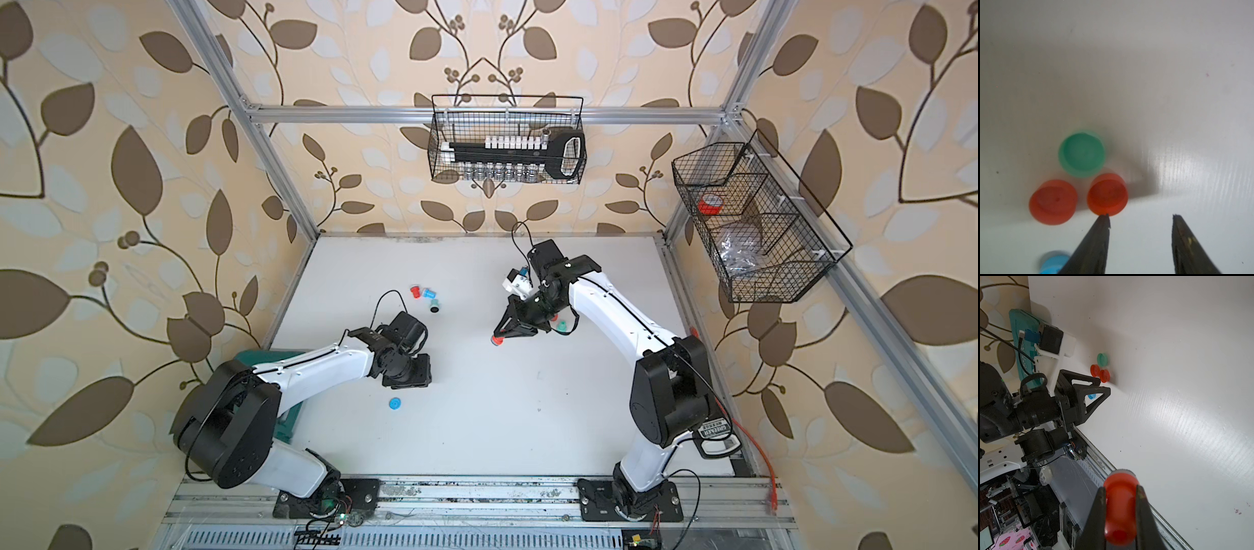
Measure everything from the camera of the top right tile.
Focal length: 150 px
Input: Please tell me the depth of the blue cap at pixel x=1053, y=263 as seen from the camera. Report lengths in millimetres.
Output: The range from the camera to the blue cap at pixel x=1053, y=263 is 110 millimeters.
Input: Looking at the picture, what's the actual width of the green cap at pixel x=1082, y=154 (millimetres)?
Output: Side to side, the width of the green cap at pixel x=1082, y=154 is about 29 millimeters.
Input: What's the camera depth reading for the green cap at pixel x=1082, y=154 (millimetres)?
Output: Seen from the camera, the green cap at pixel x=1082, y=154 lies at a depth of 95 millimeters.
